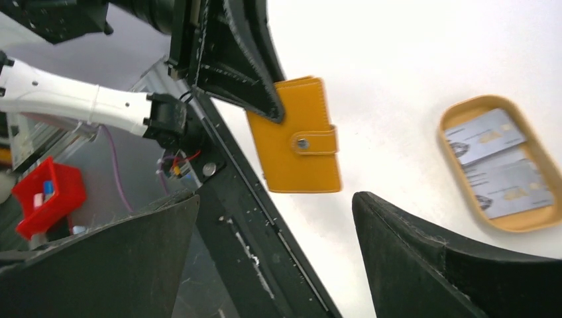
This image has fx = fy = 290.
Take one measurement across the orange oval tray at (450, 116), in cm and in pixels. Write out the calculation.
Physical size ≈ 19.2 cm
Edges: (469, 100), (535, 230)
Apparent size = √((535 − 469)² + (230 − 100)²) = 146 px
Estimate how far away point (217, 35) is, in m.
0.224
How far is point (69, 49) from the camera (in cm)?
63.2
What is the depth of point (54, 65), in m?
0.641
